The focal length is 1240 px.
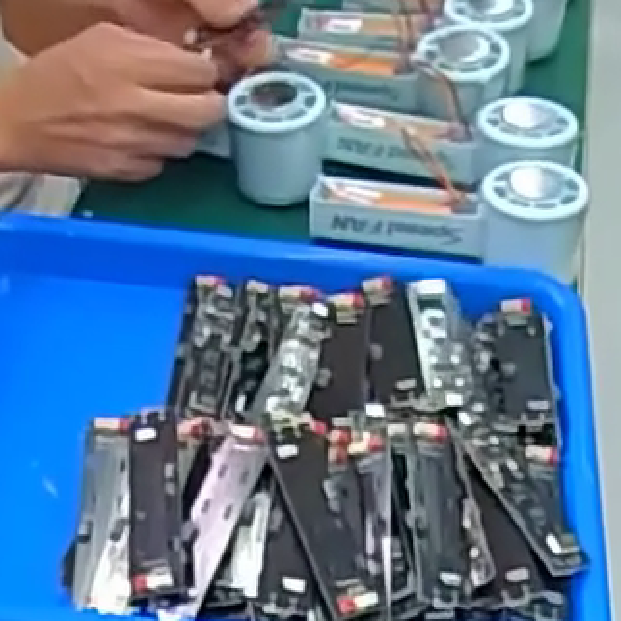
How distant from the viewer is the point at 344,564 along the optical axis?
0.527m

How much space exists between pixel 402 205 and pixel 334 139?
79 millimetres

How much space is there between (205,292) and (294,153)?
10.4cm

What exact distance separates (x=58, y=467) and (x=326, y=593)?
0.508ft

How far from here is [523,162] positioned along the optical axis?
27.54 inches

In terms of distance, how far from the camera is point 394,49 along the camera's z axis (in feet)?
2.593

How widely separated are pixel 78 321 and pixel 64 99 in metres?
0.127

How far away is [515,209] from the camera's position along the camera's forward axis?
2.227ft

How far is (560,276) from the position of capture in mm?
696

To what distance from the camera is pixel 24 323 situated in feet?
2.159

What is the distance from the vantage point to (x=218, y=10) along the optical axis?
29.36 inches

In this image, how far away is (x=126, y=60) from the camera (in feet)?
2.266

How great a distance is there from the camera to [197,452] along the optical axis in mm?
568

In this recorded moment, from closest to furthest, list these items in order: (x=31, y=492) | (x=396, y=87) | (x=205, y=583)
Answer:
(x=205, y=583) → (x=31, y=492) → (x=396, y=87)

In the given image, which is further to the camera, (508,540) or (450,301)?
(450,301)

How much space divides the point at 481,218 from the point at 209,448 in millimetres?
217

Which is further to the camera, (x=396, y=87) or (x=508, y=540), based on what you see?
(x=396, y=87)

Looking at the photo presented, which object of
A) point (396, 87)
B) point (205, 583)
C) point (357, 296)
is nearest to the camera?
point (205, 583)

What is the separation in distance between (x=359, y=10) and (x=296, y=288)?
0.869ft

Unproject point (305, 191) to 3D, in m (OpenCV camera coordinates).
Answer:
(-0.003, -0.069, 0.731)

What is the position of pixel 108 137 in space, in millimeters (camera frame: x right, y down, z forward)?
(-112, -95, 693)

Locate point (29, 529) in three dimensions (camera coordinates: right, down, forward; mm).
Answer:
(-129, 101, 567)

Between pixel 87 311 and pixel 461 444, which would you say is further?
pixel 87 311
